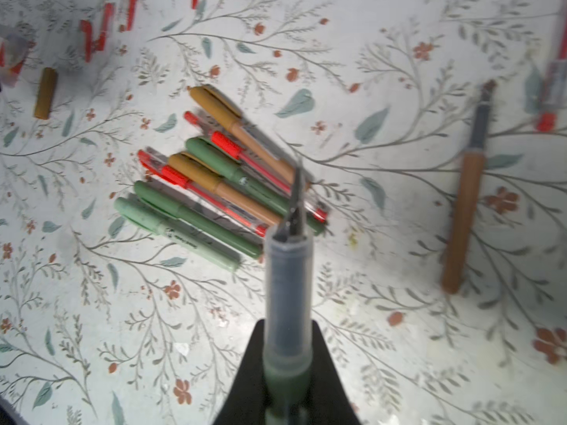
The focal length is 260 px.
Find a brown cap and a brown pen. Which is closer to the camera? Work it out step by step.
Brown cap: pixel (45, 93), depth ≈ 31.0 cm
Brown pen: pixel (467, 201), depth ≈ 15.6 cm
Compare the depths: 15.6 < 31.0
Answer: brown pen
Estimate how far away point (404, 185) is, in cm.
17.7
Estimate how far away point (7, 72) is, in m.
0.34
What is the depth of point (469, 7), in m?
0.18
